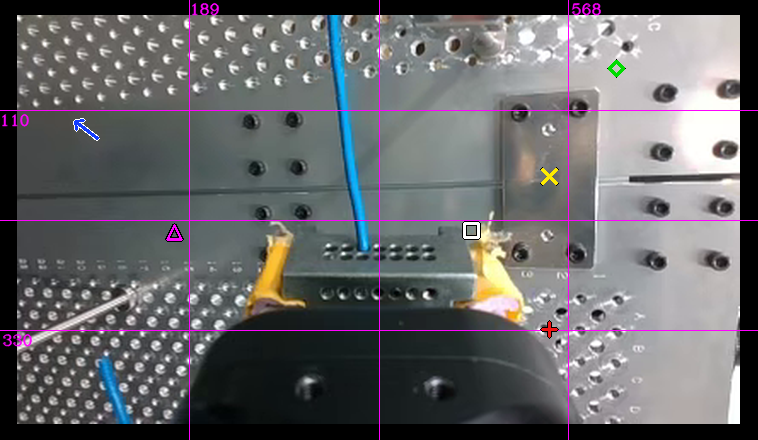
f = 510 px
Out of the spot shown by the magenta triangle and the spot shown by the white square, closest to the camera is the spot shown by the white square.
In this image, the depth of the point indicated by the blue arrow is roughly 378 mm.
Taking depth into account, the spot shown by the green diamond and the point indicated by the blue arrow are 364 mm apart.
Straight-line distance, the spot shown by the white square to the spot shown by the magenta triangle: 215 mm.
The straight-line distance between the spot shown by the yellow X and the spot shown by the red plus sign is 95 mm.
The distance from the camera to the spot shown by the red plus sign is 317 mm.
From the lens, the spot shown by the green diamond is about 280 mm away.
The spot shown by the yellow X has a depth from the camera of 292 mm.
